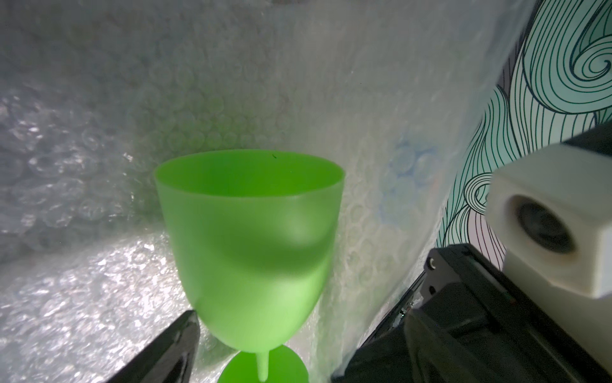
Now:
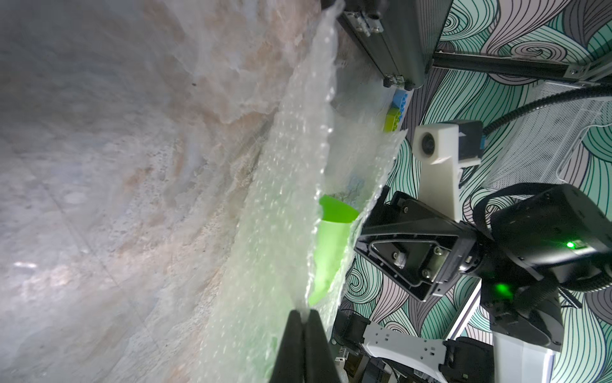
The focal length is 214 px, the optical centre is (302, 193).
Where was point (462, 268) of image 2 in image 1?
moved
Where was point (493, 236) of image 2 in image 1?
moved
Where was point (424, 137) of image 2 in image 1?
moved
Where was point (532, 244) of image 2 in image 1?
moved
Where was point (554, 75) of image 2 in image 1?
out of view
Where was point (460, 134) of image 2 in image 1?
moved
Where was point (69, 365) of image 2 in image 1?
out of view
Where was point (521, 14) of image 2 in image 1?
out of view
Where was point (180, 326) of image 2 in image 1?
[107, 340]
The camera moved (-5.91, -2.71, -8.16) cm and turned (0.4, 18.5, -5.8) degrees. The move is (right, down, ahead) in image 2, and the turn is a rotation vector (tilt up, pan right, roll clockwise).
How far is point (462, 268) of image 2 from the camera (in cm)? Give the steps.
Same point in image 1: it moved, so can't triangulate
Depth ≈ 18.8 cm
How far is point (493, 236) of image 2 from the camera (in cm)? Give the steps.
Same point in image 1: it moved, so can't triangulate
Depth ≈ 21.7 cm
